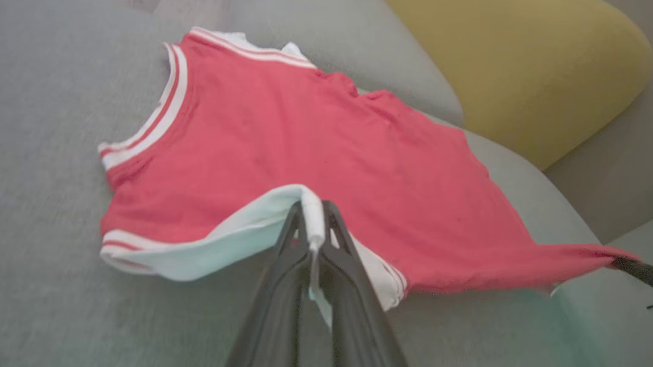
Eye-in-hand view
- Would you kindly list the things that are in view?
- A red and white sleeveless top, a grey upholstered surface, a yellow cushion, a dark gripper and a dark tool tip are in view.
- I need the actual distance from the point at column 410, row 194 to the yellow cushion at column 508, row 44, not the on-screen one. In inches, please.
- ~27.5in
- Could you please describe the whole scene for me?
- A red sleeveless top with white striped trim is spread out on a grey upholstered surface, with a yellow cushion behind it. A dark gripper in the foreground is holding the white trim at one edge of the top. Another dark tool tip at the right edge of the photo appears to be pulling on a different part of the fabric.
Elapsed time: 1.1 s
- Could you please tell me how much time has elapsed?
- The elapsed time is 1.1 s.
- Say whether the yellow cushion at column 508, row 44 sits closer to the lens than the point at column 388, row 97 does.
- no
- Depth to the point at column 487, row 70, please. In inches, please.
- ~31.3in
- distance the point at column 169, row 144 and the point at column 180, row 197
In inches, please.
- ~2.0in
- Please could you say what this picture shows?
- The picture shows a red sleeveless top with white trim being held by a gripper over a grey upholstered surface.
